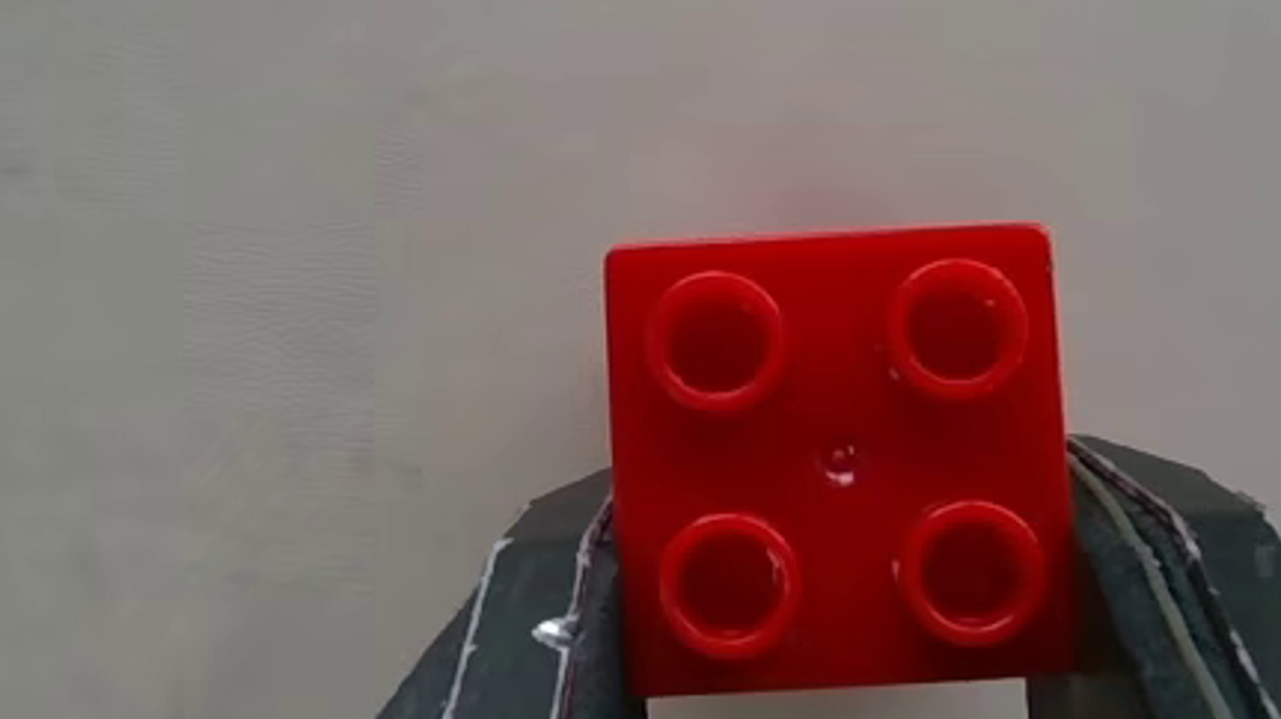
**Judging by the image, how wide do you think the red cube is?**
~3.2 centimeters.

